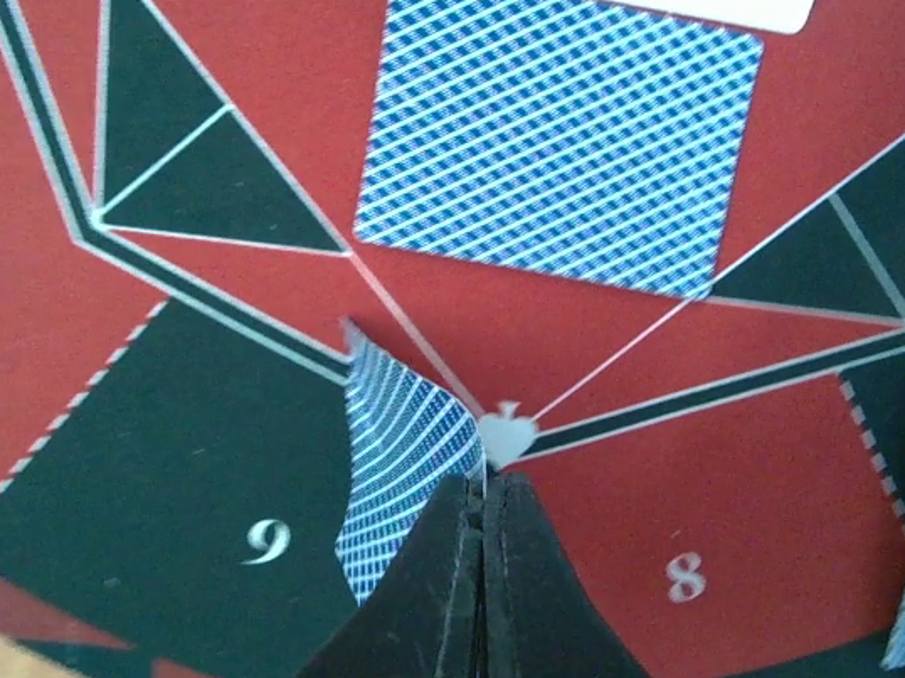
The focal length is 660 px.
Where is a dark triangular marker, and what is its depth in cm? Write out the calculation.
Location: (160, 96)
Edges: (107, 84), (211, 88)
Size in the image = √((211 − 107)² + (88 − 84)²) = 104 px
Actual size ≈ 2.3 cm
Depth = focal length × actual size / size in the image = 660 × 2.3 / 104 = 14.6 cm
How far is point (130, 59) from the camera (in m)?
0.14
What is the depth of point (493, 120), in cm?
15.1
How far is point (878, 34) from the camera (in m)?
0.15
